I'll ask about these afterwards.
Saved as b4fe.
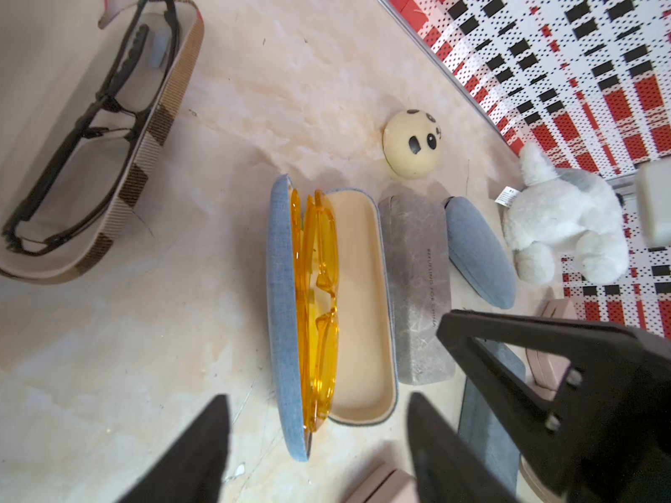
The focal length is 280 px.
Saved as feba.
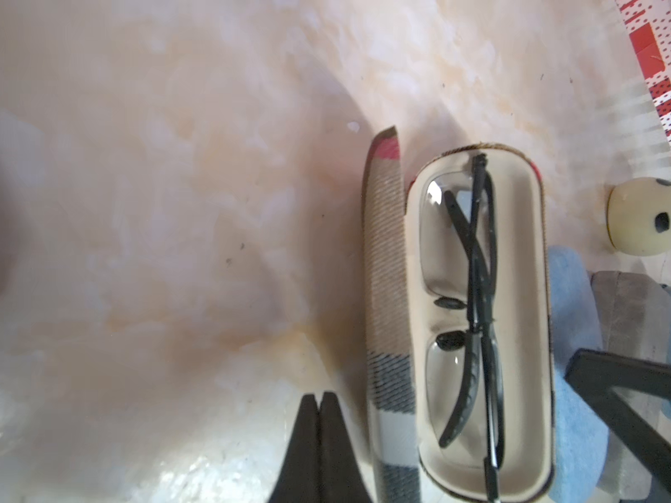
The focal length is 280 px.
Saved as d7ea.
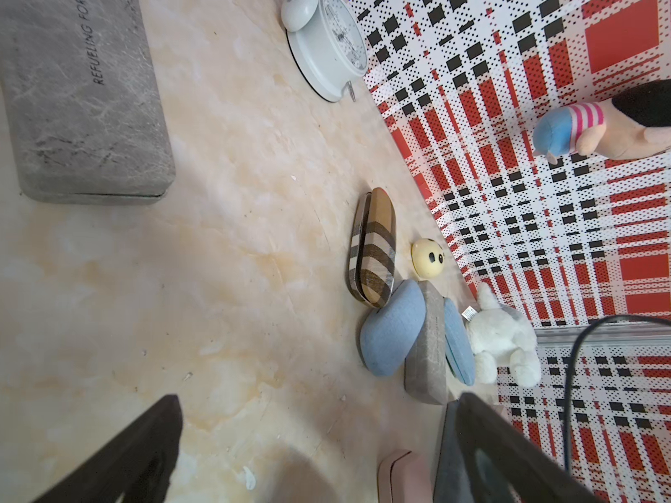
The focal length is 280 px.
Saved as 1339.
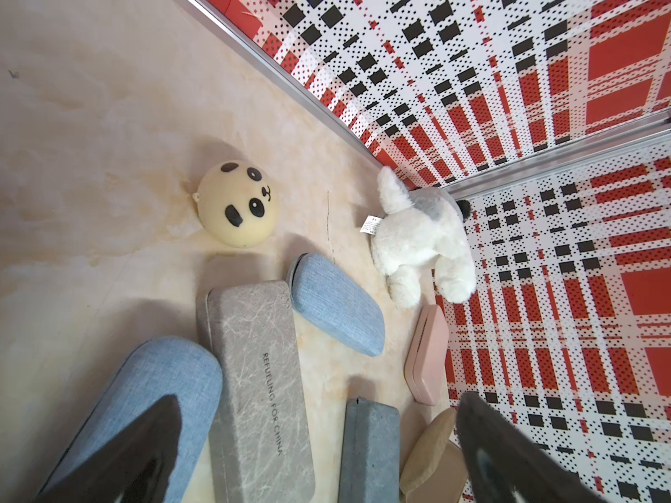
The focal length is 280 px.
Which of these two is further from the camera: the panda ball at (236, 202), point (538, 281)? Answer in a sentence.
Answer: The farther one is point (538, 281).
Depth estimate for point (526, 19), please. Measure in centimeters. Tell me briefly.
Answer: Somewhere near 35 cm.
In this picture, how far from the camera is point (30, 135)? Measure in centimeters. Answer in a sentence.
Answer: The camera is 15 cm from point (30, 135).
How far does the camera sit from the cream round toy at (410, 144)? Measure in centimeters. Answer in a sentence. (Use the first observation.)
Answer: I'd estimate 28 cm.
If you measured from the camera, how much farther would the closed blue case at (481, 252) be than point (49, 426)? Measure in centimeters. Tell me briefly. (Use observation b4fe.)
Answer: by 21 cm
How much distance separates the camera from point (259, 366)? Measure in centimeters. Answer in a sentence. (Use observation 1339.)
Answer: It's roughly 20 cm from the lens.
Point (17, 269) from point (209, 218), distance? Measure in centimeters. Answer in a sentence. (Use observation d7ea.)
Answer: The distance is about 11 cm.
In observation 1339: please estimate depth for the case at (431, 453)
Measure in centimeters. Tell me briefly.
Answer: Roughly 37 cm.
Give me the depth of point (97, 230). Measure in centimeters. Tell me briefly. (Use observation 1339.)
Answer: 16 cm.
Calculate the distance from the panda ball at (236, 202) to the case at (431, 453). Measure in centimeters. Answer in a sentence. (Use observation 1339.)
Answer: I get 38 cm.
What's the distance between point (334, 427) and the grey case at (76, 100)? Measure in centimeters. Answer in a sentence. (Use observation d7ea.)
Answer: I'd say 30 cm.
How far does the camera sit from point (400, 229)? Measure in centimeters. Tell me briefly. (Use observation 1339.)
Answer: Roughly 39 cm.
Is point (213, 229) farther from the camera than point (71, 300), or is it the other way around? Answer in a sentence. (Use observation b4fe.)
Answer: Point (213, 229) is the farther one.
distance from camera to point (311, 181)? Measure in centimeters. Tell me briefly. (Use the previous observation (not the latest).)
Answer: 32 cm, roughly.
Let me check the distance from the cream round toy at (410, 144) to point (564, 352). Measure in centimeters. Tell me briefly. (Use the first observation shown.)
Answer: Best guess: 21 cm.
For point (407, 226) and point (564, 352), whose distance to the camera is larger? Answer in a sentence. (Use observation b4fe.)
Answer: Point (407, 226), it's more distant.
